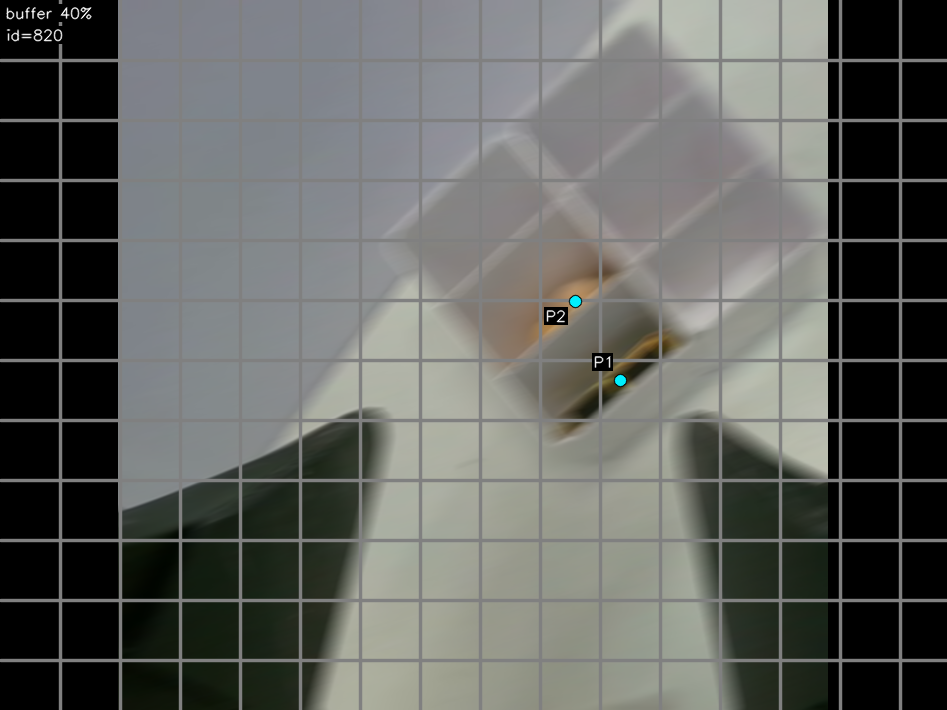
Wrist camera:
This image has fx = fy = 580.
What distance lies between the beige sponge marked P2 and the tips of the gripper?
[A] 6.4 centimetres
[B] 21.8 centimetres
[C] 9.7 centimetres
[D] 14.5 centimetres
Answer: B
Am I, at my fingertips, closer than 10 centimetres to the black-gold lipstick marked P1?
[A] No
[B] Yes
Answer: A
